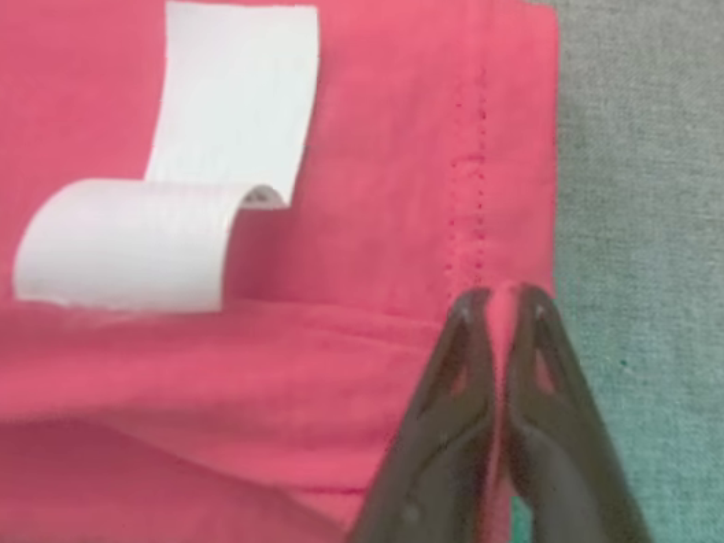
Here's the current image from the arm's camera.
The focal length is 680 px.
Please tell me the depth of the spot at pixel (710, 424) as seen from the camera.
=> 12.6 centimetres from the camera.
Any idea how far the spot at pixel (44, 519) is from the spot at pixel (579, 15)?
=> It's about 15.3 centimetres.
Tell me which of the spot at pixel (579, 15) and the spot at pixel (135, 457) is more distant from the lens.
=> The spot at pixel (579, 15) sits farther back.
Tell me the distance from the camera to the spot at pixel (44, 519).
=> It's about 12.3 centimetres away.
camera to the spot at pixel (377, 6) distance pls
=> Roughly 12.9 centimetres.
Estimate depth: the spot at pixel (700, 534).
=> Its depth is about 12.0 centimetres.
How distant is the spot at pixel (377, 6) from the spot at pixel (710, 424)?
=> Around 10.5 centimetres.
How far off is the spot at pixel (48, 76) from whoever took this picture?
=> Close to 13.5 centimetres.
